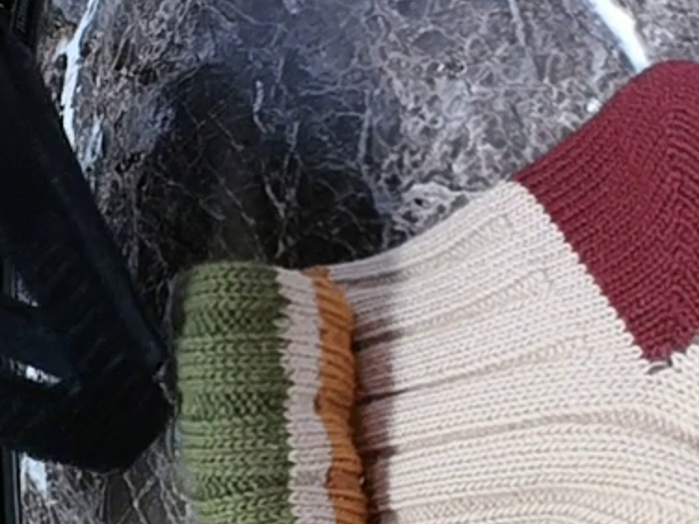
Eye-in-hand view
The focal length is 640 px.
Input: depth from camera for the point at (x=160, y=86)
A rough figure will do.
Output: 17 centimetres
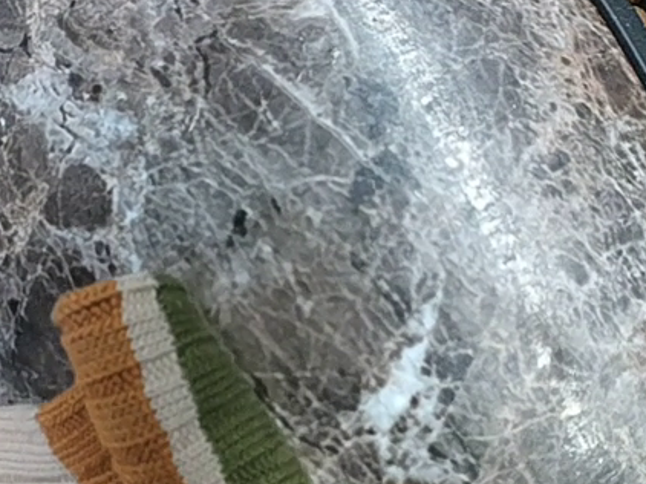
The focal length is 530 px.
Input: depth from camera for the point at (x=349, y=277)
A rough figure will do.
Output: 10 centimetres
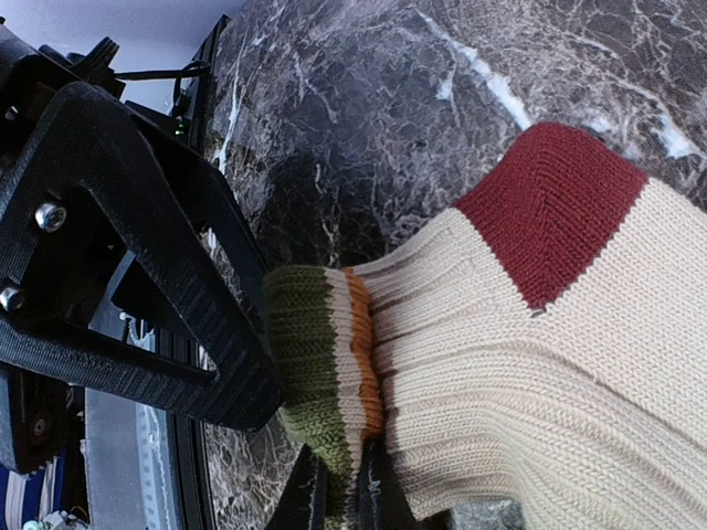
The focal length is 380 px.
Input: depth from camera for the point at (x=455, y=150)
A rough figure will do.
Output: 10 centimetres
